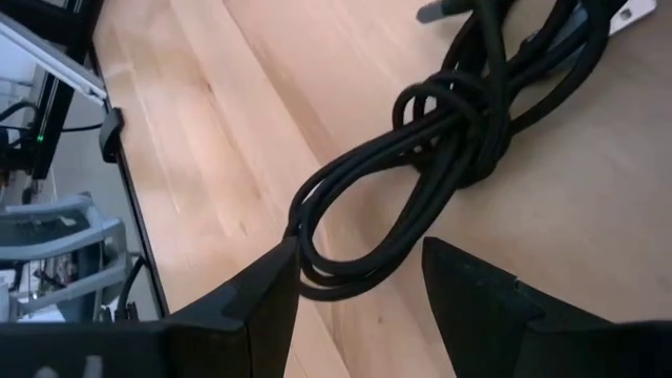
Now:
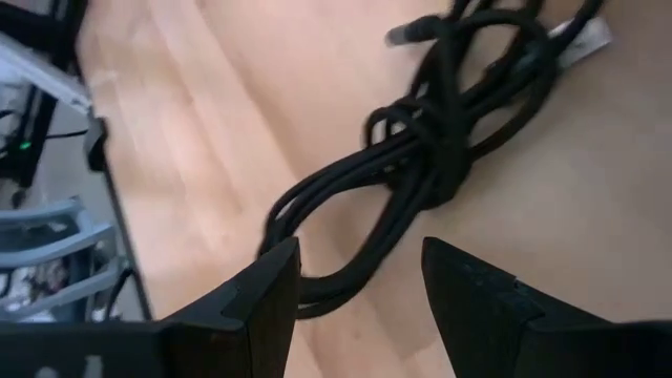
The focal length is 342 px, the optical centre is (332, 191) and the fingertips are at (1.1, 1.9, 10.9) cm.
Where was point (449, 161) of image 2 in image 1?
[489, 134]
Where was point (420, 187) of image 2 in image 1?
[454, 165]
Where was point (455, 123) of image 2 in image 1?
[499, 92]
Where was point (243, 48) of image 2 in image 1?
[263, 33]
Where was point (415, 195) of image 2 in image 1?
[448, 174]
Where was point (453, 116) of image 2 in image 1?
[497, 85]
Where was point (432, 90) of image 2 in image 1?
[470, 62]
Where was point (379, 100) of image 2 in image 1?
[408, 81]
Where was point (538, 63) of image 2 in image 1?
[587, 27]
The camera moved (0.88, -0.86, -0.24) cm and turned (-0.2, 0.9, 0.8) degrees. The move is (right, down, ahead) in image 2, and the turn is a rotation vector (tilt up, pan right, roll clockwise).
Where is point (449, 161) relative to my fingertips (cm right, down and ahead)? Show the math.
Same point in image 1: (489, 134)
Lens distortion: small
Corrected for the turn = (489, 134) rotated by (0.2, -0.9, -0.8) degrees = (482, 131)
Parallax in x = 482 − 449 = 33 px
Pixels from centre = 482 − 332 = 150 px
Depth = (focal length × move right − pixels from centre × move ahead) / parallax = (342 × 0.88 − 150 × (-0.24)) / 33 = (300.96 − (-36)) / 33 = 336.96 / 33 = 10.2 cm
Right of the camera = (x − centre x) × depth / focal length = (449 − 332) × 10.2 / 342 = 3.5 cm
Down from the camera = (y − centre y) × depth / focal length = (161 − 191) × 10.2 / 342 = -0.9 cm
Offset = (right, down, depth) − fingertips = (3.5, -0.9, 10.2) − (1.1, 1.9, 10.9) = (2.4, -2.8, -0.7) cm
Between the fingers? no
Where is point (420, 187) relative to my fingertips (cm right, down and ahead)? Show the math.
Same point in image 1: (454, 165)
Lens distortion: small
Corrected for the turn = (454, 165) rotated by (0.2, -0.9, -0.8) degrees = (448, 162)
Parallax in x = 448 − 420 = 28 px
Pixels from centre = 448 − 332 = 116 px
Depth = (focal length × move right − pixels from centre × move ahead) / parallax = (342 × 0.88 − 116 × (-0.24)) / 28 = (300.96 − (-27.84)) / 28 = 328.8 / 28 = 11.7 cm
Right of the camera = (x − centre x) × depth / focal length = (420 − 332) × 11.7 / 342 = 3.0 cm
Down from the camera = (y − centre y) × depth / focal length = (187 − 191) × 11.7 / 342 = -0.1 cm
Offset = (right, down, depth) − fingertips = (3.0, -0.1, 11.7) − (1.1, 1.9, 10.9) = (1.9, -2.0, 0.8) cm
Between the fingers? no
